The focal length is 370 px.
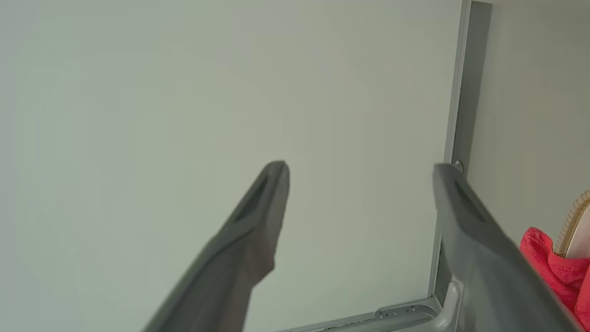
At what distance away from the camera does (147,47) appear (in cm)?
66.2

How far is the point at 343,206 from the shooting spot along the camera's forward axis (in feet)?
2.796

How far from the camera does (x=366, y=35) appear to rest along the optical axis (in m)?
0.675

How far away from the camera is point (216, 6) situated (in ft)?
2.106

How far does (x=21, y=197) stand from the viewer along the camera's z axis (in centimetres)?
75.3

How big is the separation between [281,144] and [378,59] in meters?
0.259

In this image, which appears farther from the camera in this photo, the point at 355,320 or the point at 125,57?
the point at 355,320

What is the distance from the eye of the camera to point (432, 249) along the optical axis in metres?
0.941

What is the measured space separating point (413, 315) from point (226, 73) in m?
0.835

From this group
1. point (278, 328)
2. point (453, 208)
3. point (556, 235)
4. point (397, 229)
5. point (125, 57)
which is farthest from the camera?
point (278, 328)

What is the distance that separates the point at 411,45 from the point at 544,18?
0.233 meters

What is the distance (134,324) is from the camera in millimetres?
949

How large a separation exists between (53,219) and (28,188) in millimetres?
77

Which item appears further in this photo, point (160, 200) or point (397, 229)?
point (397, 229)

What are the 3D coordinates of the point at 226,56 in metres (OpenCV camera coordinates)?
(-0.121, -0.198, 0.679)

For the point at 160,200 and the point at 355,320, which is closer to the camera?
the point at 160,200

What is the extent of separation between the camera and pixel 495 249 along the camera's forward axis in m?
0.068

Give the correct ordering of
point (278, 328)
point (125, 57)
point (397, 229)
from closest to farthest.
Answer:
point (125, 57), point (397, 229), point (278, 328)

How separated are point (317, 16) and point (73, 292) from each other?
80.0 centimetres

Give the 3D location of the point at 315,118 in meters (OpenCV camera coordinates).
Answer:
(0.043, -0.098, 0.746)

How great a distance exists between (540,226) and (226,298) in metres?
0.720

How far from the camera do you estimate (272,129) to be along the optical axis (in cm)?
75.0

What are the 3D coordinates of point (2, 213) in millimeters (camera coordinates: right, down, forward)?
(-562, 92, 764)
